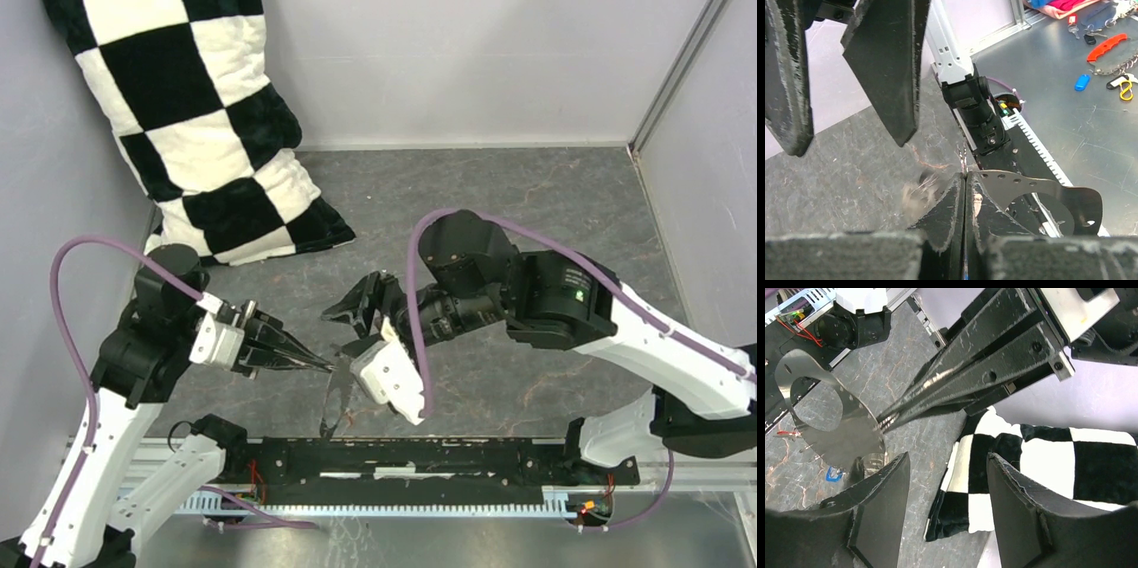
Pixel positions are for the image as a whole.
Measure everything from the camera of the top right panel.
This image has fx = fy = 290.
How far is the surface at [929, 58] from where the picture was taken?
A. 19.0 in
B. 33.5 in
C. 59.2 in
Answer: B.
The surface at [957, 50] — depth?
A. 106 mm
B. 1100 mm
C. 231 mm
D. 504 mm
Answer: D.
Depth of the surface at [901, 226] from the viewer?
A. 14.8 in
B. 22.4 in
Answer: B.
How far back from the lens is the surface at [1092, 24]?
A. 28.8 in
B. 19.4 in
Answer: A.
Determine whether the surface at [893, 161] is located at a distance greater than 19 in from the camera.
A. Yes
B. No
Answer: A.
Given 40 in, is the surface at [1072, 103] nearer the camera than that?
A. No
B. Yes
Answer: B.
